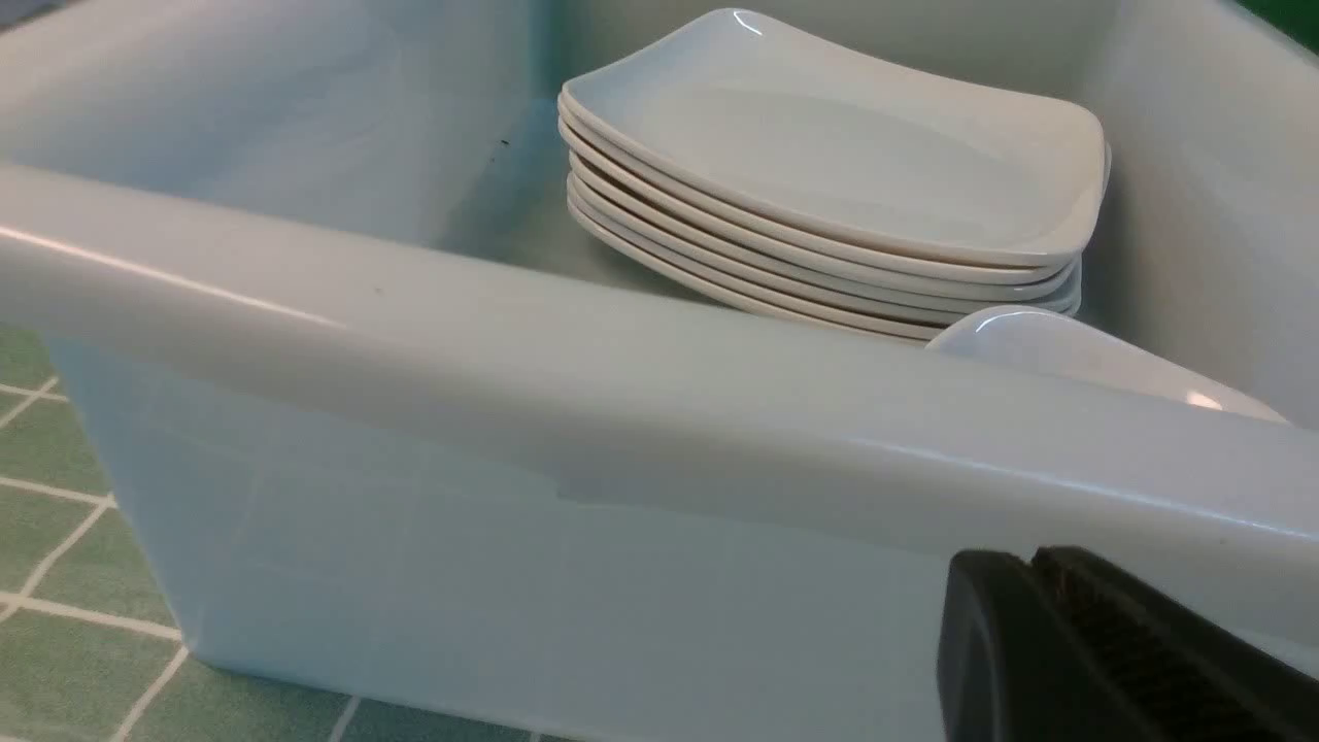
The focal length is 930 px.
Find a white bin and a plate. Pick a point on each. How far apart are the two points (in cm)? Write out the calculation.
White bin: at (542, 501), depth ~ 18.0 cm
Plate: at (909, 161), depth ~ 44.6 cm
Offset across the image ~ 19.1 cm
Depth offset = 44.6 - 18.0 = 26.6 cm
Total distance = sqrt(offset across the image**2 + depth offset**2) = sqrt(19.1**2 + 26.6**2) = 32.7 cm
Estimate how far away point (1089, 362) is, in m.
0.336
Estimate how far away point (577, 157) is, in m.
0.406
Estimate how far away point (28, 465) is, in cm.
28.8
